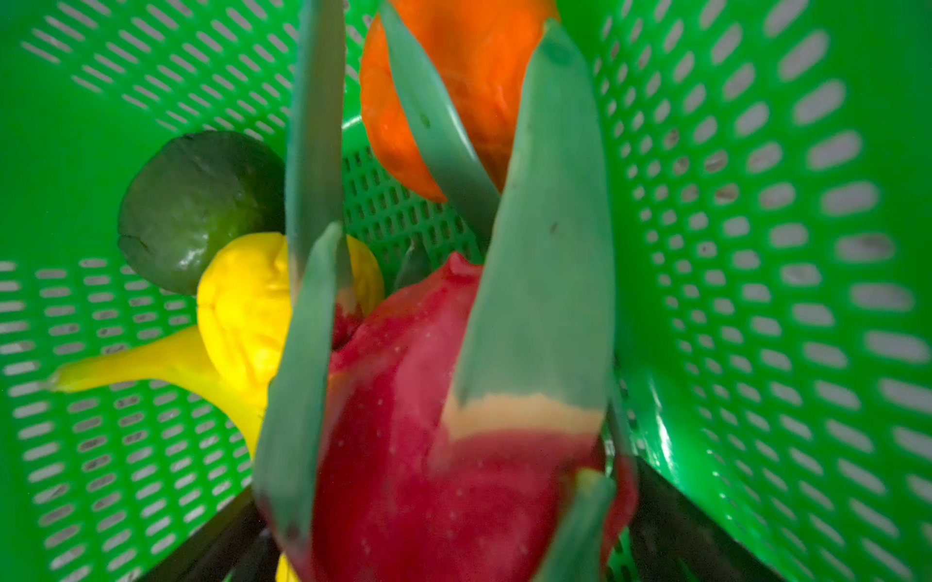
Suppose you drive the end effector forward by 1 inch. Would you still come up short of the dark green fruit?

yep

The dark green fruit is on the left or the right of the end effector?

left

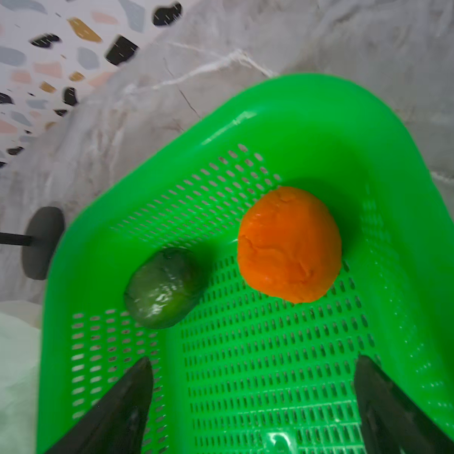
Suppose you drive the end effector forward by 3 inches. Would you still come up short of the green avocado?

yep

The green avocado is on the left or the right of the end effector?

left

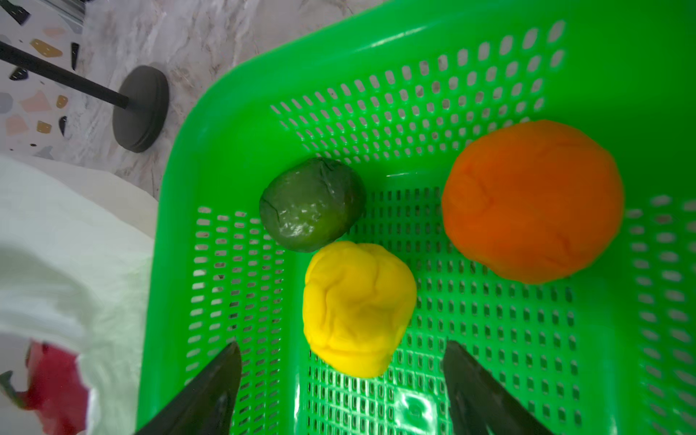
Suppose you drive the end effector forward by 6 inches. Would you still come up short of the green avocado?

nope

The green avocado is on the left or the right of the end effector?

left

